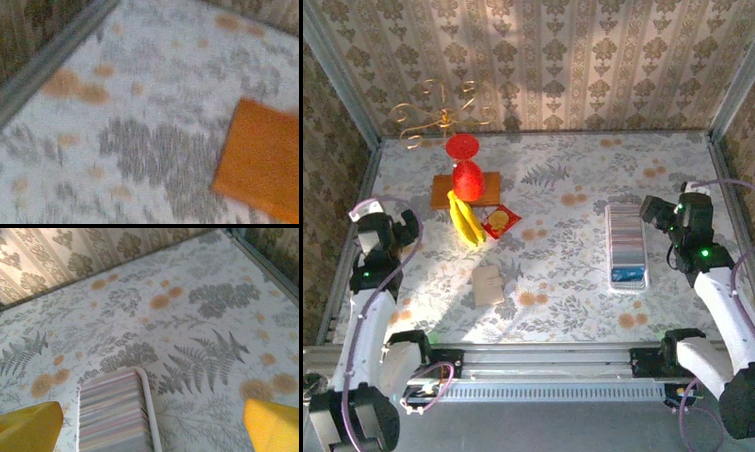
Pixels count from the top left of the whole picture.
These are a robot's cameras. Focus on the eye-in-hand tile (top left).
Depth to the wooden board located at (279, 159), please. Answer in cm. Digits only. 33.3
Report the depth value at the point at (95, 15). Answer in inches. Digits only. 19.1
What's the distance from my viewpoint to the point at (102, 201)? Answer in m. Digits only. 0.290
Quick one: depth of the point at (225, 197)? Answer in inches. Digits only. 12.4
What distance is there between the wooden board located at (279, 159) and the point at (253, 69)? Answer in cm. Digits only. 15.0
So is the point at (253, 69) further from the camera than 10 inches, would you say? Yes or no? Yes.
